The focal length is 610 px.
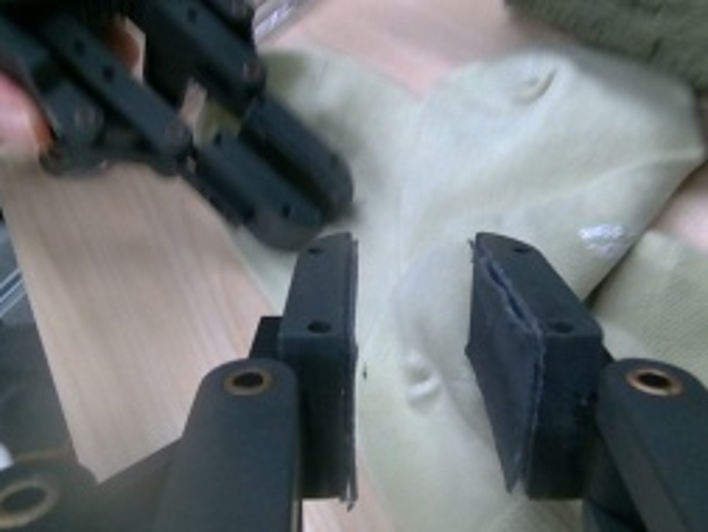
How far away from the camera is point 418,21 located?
22.4 centimetres

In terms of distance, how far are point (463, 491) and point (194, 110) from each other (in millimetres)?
168

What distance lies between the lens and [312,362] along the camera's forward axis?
73mm

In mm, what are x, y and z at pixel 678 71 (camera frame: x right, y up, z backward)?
(88, 53, -160)

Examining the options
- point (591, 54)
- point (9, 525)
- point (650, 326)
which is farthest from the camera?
point (591, 54)

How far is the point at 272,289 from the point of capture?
18.5cm

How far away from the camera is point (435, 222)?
16.8 cm

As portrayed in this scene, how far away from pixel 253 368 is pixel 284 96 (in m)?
0.164

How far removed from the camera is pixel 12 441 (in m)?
0.292

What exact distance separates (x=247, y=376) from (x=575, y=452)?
0.041 meters

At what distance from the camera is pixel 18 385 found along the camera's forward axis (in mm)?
324

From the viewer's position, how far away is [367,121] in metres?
0.204

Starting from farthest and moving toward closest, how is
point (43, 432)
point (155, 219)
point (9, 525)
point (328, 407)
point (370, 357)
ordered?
1. point (43, 432)
2. point (155, 219)
3. point (370, 357)
4. point (328, 407)
5. point (9, 525)

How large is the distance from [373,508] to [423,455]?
1.8 cm

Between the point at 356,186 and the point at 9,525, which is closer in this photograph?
the point at 9,525

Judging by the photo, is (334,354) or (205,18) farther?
(205,18)

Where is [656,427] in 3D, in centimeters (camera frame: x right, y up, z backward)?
(3.1, -1.6, -6.2)

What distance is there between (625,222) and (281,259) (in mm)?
98

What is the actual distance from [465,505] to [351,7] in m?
0.197

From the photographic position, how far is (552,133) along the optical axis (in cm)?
16.3

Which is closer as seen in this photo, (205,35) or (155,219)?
(205,35)

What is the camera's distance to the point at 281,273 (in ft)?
0.611

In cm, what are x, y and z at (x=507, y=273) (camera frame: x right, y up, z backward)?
(2.3, -0.1, -9.0)
